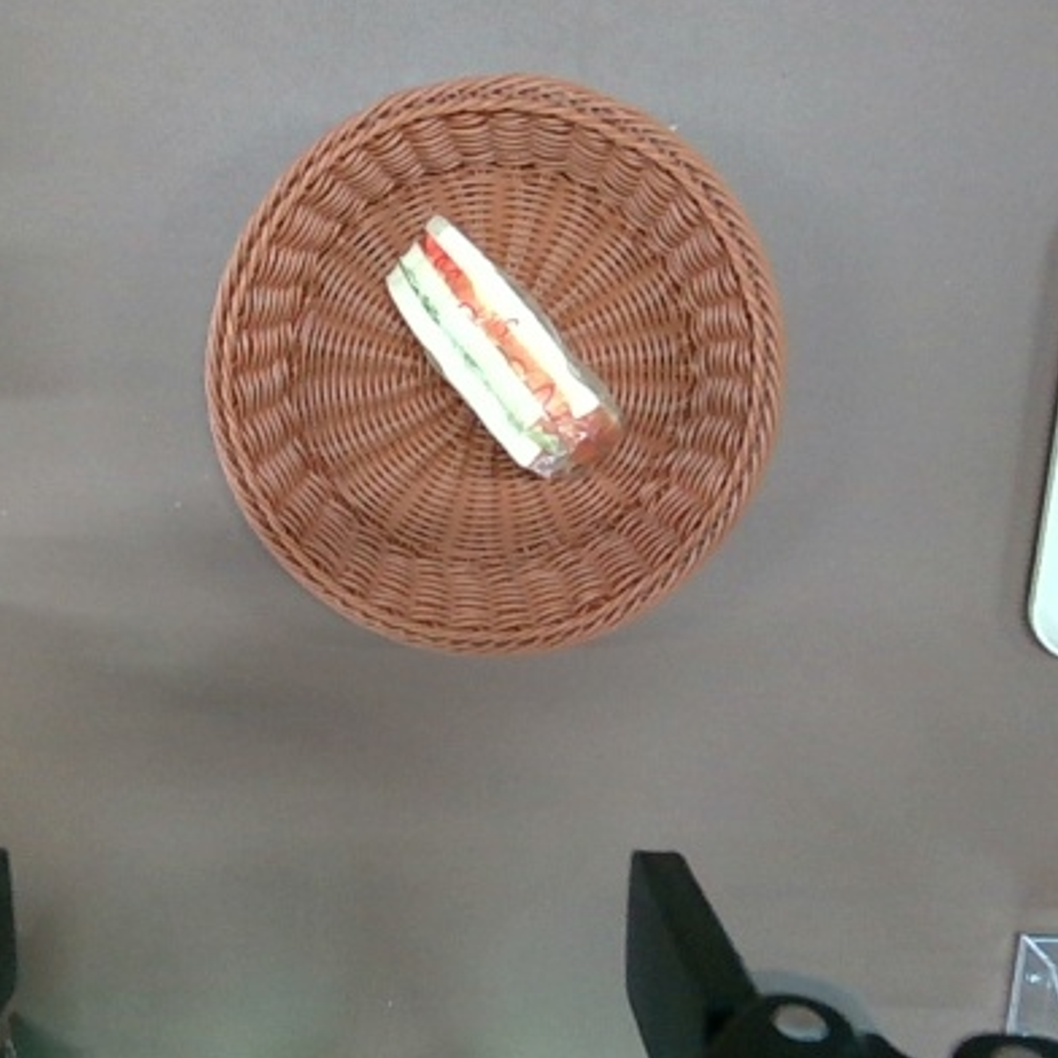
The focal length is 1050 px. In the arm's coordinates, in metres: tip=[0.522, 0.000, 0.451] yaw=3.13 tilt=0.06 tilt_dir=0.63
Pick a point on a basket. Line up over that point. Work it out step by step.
Basket: pixel (365, 476)
Spot straight below the gripper: (417, 469)
Error right in the picture ≈ -0.030 m
Error up in the picture ≈ -0.004 m
Picture right, in the arm's axes = (cos(yaw), sin(yaw)) = (cos(3.13), sin(3.13)) = (-1.000, 0.012)
Picture up, in the arm's axes = (-sin(yaw), cos(yaw)) = (-0.012, -1.000)
Move = error right × picture right + error up × picture up = -0.030 × (-1.000, 0.012) + (-0.004) × (-0.012, -1.000) = (0.030, 0.004) m
New position = tip + move = (0.522, 0.000) + (0.030, 0.004) = (0.552, 0.004) m
Length of the move = √(0.030² + 0.004²) = 0.030 m
Lined up before moving (within 0.02 m)? 0.030 ≥ 0.02, so no
